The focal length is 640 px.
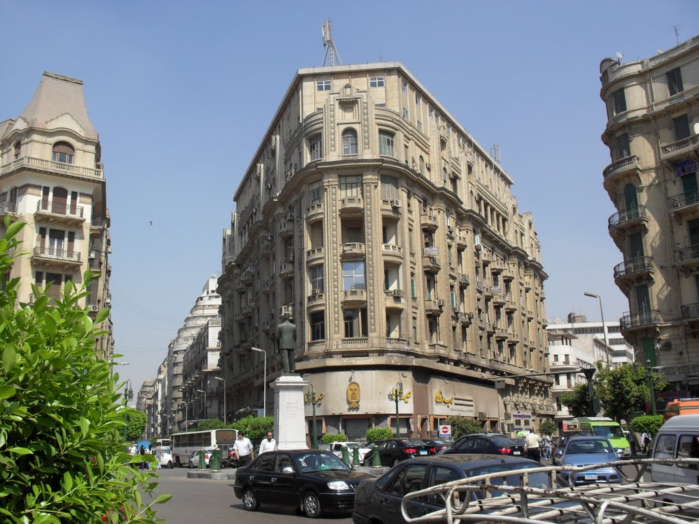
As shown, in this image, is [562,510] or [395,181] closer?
[562,510]

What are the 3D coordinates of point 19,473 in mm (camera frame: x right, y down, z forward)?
(-2117, 1355, 4133)

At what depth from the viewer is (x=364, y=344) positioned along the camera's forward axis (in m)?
45.2

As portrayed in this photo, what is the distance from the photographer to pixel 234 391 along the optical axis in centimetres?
7306

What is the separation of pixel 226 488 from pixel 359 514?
536 inches

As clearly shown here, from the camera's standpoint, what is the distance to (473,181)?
216 feet

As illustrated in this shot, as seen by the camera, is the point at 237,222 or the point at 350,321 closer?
the point at 350,321

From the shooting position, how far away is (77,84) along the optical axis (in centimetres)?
5381

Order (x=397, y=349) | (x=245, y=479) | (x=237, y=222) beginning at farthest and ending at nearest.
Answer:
1. (x=237, y=222)
2. (x=397, y=349)
3. (x=245, y=479)

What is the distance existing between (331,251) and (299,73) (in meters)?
15.7

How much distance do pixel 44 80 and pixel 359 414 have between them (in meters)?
36.7

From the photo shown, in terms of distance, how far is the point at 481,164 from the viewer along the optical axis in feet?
234

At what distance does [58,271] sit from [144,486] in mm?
45474

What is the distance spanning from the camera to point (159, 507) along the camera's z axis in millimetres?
16406

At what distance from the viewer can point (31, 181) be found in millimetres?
46562

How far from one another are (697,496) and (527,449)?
870 inches

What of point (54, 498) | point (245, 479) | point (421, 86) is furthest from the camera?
point (421, 86)

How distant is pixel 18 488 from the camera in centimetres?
412

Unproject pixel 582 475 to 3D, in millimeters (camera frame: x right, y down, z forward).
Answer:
(6161, 5656, 17031)

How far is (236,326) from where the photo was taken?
240ft

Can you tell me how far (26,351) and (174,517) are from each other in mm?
11613

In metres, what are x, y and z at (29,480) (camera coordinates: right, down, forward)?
(-2.09, 1.42, 4.20)

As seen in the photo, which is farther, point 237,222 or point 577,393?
point 237,222
